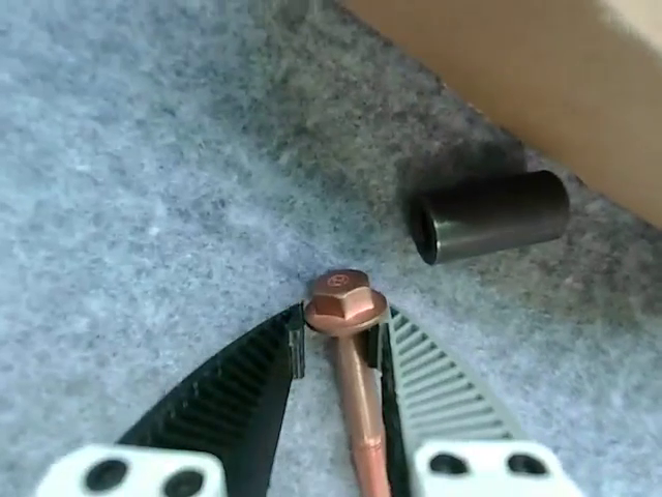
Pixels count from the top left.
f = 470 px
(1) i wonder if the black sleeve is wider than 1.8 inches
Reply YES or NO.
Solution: NO
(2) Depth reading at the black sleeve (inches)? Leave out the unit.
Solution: 4.2
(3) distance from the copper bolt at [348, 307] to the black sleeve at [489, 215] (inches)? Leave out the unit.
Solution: 1.5
